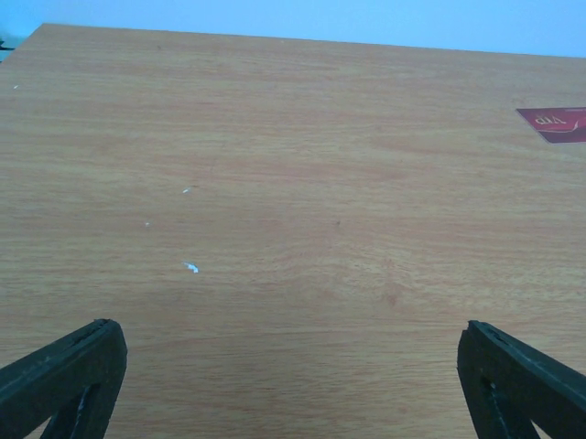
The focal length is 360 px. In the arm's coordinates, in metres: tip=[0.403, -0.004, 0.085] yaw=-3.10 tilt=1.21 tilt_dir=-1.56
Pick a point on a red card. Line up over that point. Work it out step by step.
Red card: at (560, 125)
Going straight down, the gripper lands at: (276, 421)
Error right in the picture ≈ 0.254 m
Error up in the picture ≈ 0.252 m
Picture right, in the arm's axes = (cos(yaw), sin(yaw)) = (cos(-3.10), sin(-3.10)) = (-0.999, -0.042)
Picture up, in the arm's axes = (-sin(yaw), cos(yaw)) = (0.042, -0.999)
Move = error right × picture right + error up × picture up = 0.254 × (-0.999, -0.042) + 0.252 × (0.042, -0.999) = (-0.243, -0.262) m
Goal = tip + move = (0.403, -0.004) + (-0.243, -0.262) = (0.160, -0.266) m
Distance to move = √((-0.243)² + (-0.262)²) = 0.357 m
Lined up to begin with (within 0.02 m)? 0.357 ≥ 0.02, so no
